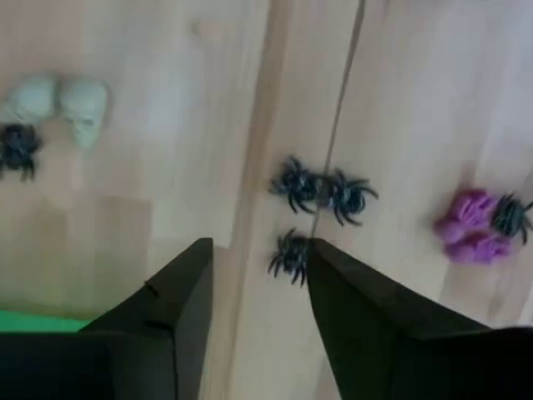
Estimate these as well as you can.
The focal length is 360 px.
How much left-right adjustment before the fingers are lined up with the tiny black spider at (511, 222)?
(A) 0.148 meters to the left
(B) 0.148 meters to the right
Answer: (B) 0.148 meters to the right
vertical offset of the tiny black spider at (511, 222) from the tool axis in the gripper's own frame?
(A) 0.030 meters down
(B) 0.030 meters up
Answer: (A) 0.030 meters down
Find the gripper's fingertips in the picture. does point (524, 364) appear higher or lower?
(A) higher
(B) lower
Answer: (B) lower
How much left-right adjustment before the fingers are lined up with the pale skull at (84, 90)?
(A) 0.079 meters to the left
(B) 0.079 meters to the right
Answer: (A) 0.079 meters to the left
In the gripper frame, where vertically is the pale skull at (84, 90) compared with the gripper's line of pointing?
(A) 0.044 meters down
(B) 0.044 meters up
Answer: (B) 0.044 meters up
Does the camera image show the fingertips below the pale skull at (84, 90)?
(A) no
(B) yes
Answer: (B) yes
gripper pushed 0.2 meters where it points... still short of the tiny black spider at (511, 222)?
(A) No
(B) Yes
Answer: (A) No
